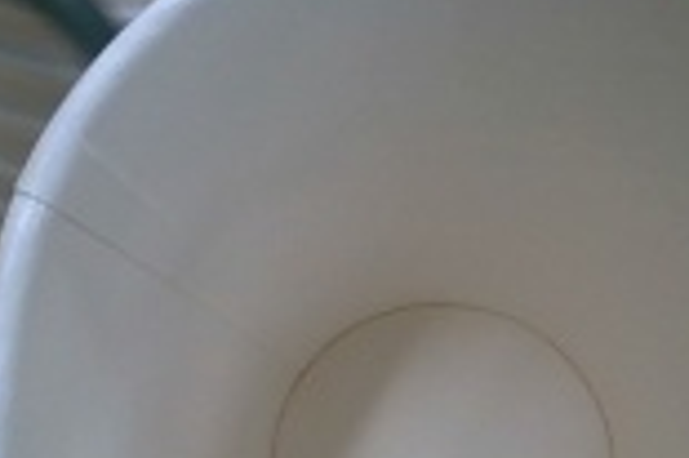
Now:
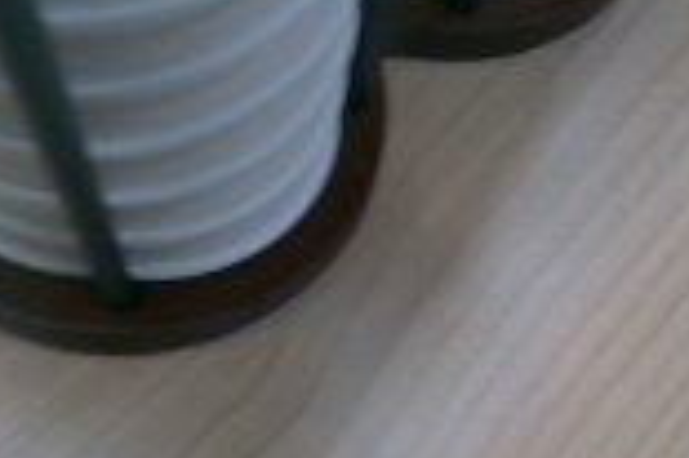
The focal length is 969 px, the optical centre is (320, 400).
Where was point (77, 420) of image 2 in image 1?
hidden
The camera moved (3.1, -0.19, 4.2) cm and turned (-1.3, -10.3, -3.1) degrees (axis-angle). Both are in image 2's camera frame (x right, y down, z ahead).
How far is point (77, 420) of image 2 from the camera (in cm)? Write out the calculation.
In image 1: hidden, so can't triangulate
Depth by eye ≈ 18.5 cm
